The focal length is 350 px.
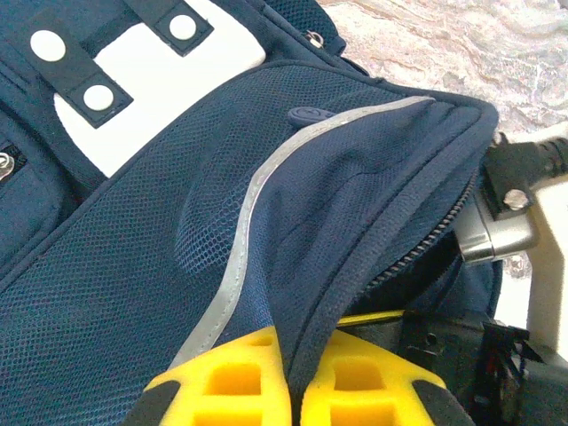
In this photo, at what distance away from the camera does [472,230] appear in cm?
10.5

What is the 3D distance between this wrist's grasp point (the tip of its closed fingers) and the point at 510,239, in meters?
0.07

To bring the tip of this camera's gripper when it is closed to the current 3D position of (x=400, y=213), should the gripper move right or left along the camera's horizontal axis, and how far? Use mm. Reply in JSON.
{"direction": "right", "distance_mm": 22}

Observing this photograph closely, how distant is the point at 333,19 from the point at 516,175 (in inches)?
12.26

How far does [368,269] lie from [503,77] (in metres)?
0.46

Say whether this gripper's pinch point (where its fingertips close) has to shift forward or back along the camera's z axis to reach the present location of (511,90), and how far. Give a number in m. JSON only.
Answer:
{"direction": "forward", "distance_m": 0.328}

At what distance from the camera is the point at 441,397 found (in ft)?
0.19

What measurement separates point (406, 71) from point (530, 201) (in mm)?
316

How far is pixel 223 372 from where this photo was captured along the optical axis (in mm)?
70

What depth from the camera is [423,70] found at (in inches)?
14.90

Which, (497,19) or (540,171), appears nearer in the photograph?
(540,171)

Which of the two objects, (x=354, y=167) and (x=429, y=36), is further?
(x=429, y=36)

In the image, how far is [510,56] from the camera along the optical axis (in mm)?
430

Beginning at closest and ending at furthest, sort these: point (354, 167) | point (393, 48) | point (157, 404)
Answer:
point (157, 404) < point (354, 167) < point (393, 48)

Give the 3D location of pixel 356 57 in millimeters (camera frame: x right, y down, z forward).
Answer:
(69, -158, 350)

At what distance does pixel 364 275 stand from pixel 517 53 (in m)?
0.51

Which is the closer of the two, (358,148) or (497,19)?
(358,148)

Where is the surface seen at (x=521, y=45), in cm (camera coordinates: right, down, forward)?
(29.8, -21.5, 44.0)

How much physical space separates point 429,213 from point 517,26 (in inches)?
20.17

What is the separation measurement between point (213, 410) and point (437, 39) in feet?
1.46

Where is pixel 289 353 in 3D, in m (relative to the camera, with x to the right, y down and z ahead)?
(0.000, 0.027, 0.068)

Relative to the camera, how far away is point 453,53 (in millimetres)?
397

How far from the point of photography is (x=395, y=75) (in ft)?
1.19

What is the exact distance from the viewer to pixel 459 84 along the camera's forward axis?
392 millimetres

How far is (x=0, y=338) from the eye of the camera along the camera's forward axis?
4.95 inches

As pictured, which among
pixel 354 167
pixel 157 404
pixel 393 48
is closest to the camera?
pixel 157 404

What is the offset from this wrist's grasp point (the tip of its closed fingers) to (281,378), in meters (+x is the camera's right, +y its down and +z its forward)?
(-0.003, -0.005, -0.029)
